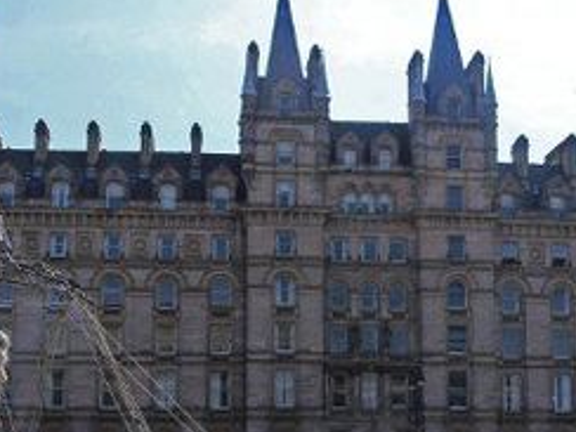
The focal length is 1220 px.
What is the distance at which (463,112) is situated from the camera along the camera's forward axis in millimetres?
67019

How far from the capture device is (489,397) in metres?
63.7

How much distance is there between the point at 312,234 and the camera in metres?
64.3

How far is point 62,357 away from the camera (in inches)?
2553

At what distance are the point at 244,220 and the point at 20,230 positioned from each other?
1182cm

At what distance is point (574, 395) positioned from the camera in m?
65.8

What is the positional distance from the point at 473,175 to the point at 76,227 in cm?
2148

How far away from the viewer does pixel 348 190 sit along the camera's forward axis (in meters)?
65.7

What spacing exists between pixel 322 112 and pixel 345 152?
2.54 m

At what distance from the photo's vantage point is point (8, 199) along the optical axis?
2587 inches

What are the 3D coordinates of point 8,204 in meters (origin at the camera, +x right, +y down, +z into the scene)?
(-14.77, -0.58, 65.24)

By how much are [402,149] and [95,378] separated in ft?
68.5

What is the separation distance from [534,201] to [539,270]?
14.5ft

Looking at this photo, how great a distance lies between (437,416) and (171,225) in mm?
17466

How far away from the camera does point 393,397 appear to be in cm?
6373

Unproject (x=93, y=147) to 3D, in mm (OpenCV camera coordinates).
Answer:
(-10691, -3725, 67918)

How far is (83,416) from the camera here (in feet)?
209

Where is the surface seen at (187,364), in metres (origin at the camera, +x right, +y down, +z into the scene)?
(-5.30, 7.86, 64.15)
